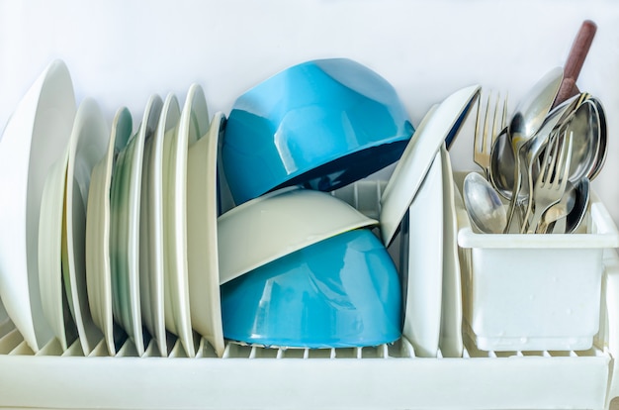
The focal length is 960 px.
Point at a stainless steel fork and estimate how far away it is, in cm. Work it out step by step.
Location: (551, 177)
Edges: (533, 232), (566, 131)
Span in pixels = √((566 − 533)² + (232 − 131)²) = 106 px
Actual span ≈ 9.3 cm
Distance = focal length × actual span ÷ span in pixels = 960 × 9.3 ÷ 106 = 84.2 cm
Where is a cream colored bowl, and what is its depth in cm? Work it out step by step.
Location: (281, 227)
Edges: (220, 247), (352, 207)
Span in pixels = √((352 − 220)² + (247 − 207)²) = 138 px
Actual span ≈ 12.1 cm
Distance = focal length × actual span ÷ span in pixels = 960 × 12.1 ÷ 138 = 84.2 cm
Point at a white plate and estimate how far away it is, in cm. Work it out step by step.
Location: (179, 217)
Edges: (187, 354), (193, 84)
Span in pixels = √((193 − 187)² + (354 − 84)²) = 270 px
Actual span ≈ 22.8 cm
Distance = focal length × actual span ÷ span in pixels = 960 × 22.8 ÷ 270 = 81.1 cm
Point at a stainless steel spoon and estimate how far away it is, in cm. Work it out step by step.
Location: (529, 127)
Edges: (503, 230), (549, 71)
Span in pixels = √((549 − 503)² + (230 − 71)²) = 166 px
Actual span ≈ 15.0 cm
Distance = focal length × actual span ÷ span in pixels = 960 × 15.0 ÷ 166 = 86.7 cm
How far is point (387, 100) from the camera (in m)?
0.880
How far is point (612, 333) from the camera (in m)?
0.816
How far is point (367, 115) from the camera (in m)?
0.856
